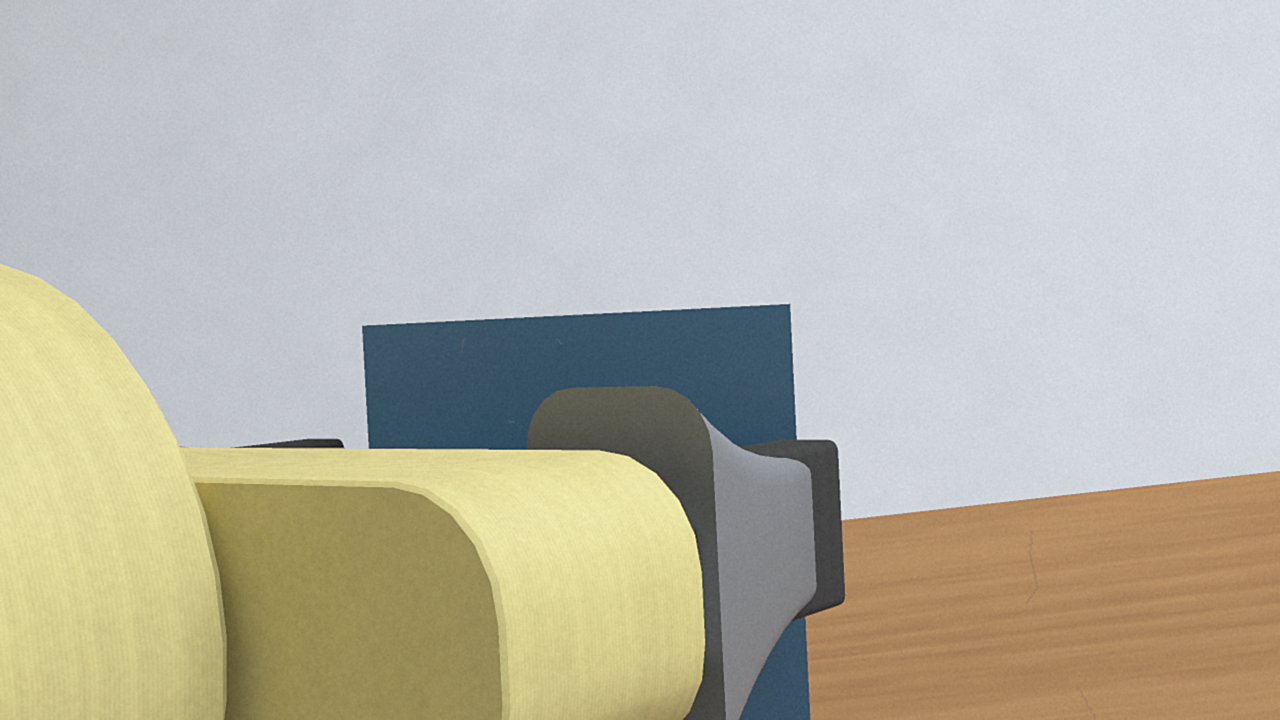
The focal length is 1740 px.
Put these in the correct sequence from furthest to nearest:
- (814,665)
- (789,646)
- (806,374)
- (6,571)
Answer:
(806,374)
(814,665)
(789,646)
(6,571)

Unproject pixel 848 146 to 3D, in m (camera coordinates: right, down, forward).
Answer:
(0.147, -0.151, 1.225)

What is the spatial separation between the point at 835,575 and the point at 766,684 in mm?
21

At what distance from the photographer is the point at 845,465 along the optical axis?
1.117 metres

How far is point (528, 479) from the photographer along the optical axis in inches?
5.84

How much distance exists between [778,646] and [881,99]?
105.6 centimetres

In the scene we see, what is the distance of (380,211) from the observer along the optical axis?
1.202m

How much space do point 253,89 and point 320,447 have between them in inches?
40.75

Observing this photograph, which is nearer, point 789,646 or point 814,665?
point 789,646

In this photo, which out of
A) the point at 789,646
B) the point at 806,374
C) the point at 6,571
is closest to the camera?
the point at 6,571

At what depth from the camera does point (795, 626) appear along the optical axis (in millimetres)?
223

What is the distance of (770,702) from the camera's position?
0.731 feet

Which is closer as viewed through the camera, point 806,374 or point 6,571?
point 6,571

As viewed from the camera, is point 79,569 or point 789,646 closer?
point 79,569

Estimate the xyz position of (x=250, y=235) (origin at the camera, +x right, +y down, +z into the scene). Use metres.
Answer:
(-0.268, -0.086, 1.193)

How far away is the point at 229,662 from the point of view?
0.154 metres

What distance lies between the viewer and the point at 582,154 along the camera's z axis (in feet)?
4.010

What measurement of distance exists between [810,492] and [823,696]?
0.169m

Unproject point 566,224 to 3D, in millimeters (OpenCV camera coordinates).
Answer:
(-51, -93, 1197)

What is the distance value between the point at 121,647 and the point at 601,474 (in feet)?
0.142

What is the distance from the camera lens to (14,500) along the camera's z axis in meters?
0.138

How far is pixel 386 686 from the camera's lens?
5.62 inches
